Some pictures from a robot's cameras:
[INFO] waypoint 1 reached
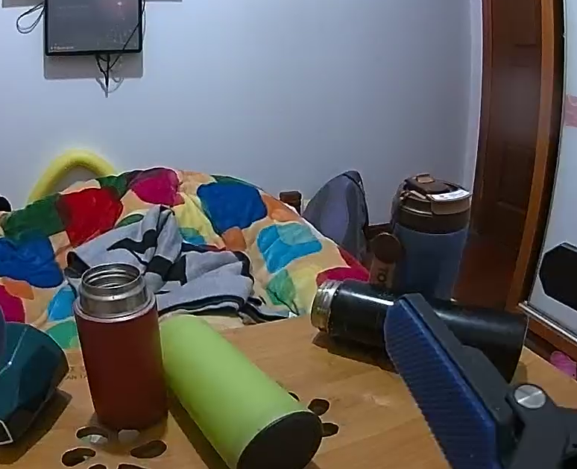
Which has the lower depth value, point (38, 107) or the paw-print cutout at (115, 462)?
paw-print cutout at (115, 462)
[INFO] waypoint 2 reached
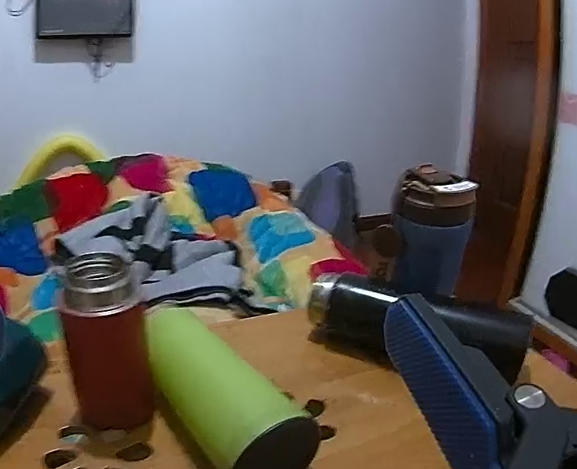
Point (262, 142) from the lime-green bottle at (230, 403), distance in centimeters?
193
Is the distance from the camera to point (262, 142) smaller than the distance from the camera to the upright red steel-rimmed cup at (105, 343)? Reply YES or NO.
NO
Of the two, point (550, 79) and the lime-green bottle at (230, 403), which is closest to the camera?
lime-green bottle at (230, 403)
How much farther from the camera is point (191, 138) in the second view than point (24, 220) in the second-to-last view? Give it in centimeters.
114
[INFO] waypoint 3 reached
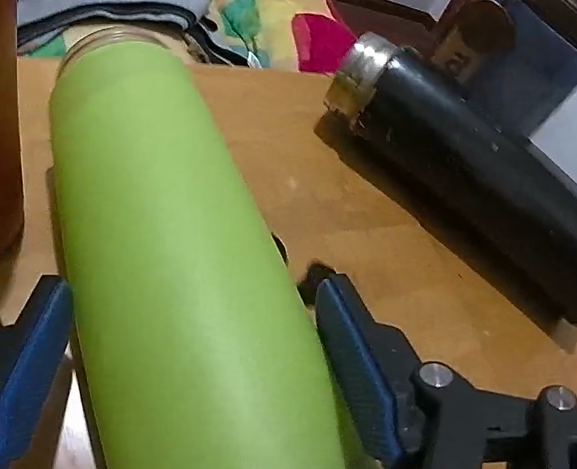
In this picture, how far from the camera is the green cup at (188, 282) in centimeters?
10
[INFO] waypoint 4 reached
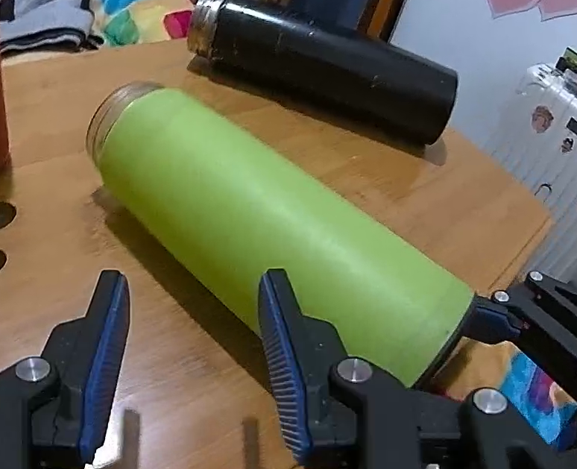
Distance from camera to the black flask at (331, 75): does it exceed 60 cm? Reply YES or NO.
NO
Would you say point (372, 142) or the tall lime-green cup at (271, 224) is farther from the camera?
point (372, 142)
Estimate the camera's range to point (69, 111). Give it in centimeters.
27
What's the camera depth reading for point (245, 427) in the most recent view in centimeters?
17
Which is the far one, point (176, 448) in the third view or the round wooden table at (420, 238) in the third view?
round wooden table at (420, 238) in the third view
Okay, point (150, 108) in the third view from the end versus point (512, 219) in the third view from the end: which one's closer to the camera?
point (150, 108) in the third view from the end
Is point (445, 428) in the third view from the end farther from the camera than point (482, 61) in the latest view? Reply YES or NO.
NO
